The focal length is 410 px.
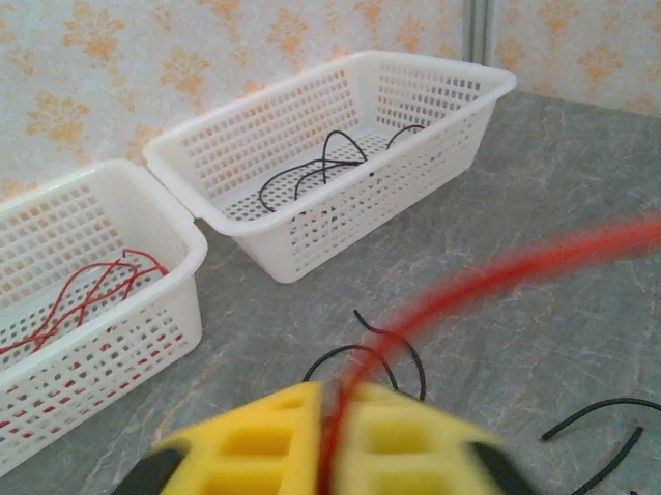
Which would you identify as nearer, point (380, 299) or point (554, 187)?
point (380, 299)

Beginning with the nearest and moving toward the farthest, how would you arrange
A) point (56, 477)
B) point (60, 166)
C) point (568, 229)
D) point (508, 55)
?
point (56, 477) < point (568, 229) < point (60, 166) < point (508, 55)

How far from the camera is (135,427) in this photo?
0.31 meters

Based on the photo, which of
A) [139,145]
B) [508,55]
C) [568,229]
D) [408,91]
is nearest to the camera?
[568,229]

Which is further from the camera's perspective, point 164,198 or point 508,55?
point 508,55

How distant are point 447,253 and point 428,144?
4.09 inches

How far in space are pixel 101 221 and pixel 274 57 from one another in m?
0.29

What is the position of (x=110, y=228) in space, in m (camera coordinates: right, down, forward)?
(-0.252, -0.022, 0.461)

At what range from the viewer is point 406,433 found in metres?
0.07

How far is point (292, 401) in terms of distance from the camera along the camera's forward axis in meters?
0.08

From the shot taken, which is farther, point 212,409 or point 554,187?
point 554,187

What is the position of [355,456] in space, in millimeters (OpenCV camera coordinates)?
(4, 31, 60)

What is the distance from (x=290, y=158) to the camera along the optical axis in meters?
0.56

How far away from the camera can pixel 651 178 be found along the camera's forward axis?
0.42 m

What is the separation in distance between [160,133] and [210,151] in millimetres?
61

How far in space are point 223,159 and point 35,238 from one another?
0.22 m

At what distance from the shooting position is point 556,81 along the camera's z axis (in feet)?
2.12

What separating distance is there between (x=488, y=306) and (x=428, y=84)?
11.91 inches

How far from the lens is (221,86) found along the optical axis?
1.623 feet

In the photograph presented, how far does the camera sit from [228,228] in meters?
0.30

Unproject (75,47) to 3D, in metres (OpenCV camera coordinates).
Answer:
(-0.250, -0.196, 0.393)

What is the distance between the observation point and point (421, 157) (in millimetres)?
385

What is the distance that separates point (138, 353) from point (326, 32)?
1.530ft
